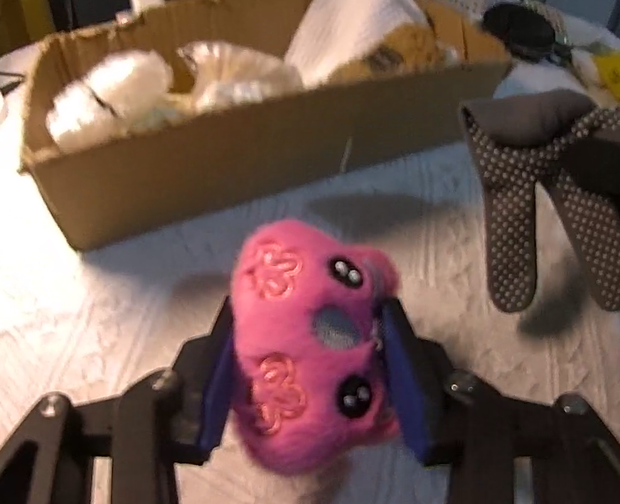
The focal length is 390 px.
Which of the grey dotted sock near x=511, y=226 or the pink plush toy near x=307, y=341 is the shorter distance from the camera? pink plush toy
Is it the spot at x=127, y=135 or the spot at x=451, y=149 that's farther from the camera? spot at x=451, y=149
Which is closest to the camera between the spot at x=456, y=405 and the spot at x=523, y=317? spot at x=456, y=405
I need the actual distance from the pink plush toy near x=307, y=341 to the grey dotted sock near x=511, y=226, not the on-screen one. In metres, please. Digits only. 0.093
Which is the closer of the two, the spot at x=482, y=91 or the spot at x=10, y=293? spot at x=10, y=293
